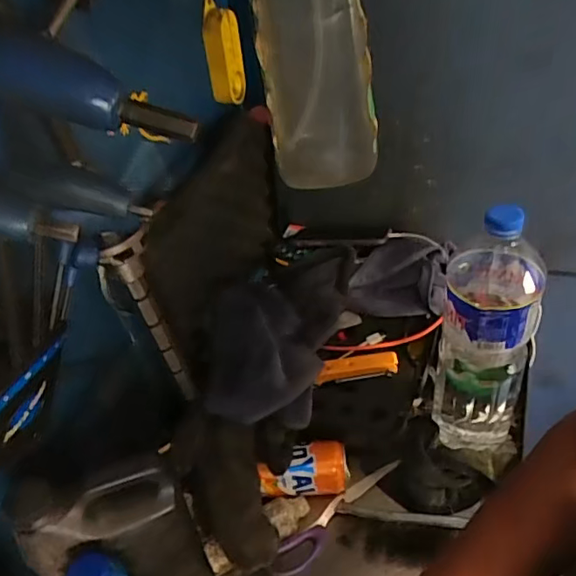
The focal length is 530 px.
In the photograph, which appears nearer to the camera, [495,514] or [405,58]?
[495,514]

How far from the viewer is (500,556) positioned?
1.254ft

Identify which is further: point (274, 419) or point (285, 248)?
point (285, 248)

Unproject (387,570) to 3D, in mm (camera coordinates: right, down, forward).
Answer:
(102, 291, 536)

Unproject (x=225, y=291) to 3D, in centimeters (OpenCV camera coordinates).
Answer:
(-7.7, 0.5, 66.0)

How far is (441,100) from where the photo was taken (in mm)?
664

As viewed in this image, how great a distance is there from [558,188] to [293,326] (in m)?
0.429

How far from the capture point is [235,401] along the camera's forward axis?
56.9 centimetres

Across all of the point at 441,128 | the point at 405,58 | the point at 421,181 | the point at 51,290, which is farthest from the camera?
the point at 421,181

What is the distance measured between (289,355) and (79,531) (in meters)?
0.272

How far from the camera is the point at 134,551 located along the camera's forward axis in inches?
18.38

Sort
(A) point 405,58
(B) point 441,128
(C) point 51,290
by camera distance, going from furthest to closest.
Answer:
(B) point 441,128
(A) point 405,58
(C) point 51,290

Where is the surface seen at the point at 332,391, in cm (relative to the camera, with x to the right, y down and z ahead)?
(5.3, 12.5, 63.4)

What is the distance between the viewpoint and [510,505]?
0.406 meters

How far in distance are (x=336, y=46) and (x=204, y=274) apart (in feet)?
1.338

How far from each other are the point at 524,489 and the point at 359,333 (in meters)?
0.317

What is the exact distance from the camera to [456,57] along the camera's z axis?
0.587 meters

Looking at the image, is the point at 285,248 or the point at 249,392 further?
the point at 285,248

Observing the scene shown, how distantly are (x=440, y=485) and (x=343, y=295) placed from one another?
0.873ft

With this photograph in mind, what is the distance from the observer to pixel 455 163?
2.607ft

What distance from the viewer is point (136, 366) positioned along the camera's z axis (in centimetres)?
62.1

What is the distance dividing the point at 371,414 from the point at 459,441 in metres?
0.109

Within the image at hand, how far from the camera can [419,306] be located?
0.685 metres
